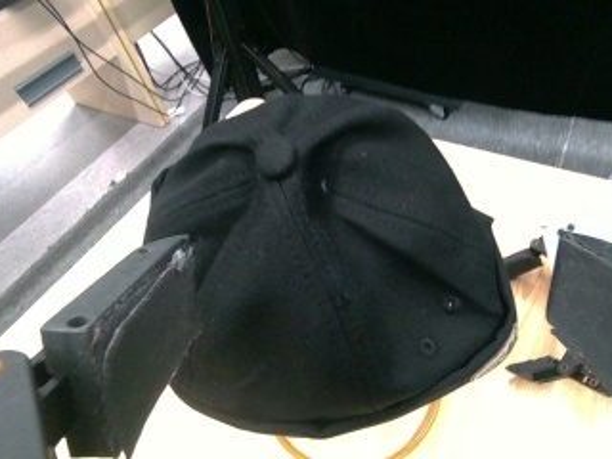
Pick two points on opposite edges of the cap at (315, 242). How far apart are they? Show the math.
Real size ≈ 15.1 cm
Endpoints: (277, 99), (365, 426)
Size in pixels = sqrt((365 - 277)^2 + (426 - 99)^2) = 339 px
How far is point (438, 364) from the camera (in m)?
0.176
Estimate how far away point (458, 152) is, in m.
0.511
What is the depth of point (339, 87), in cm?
162.8
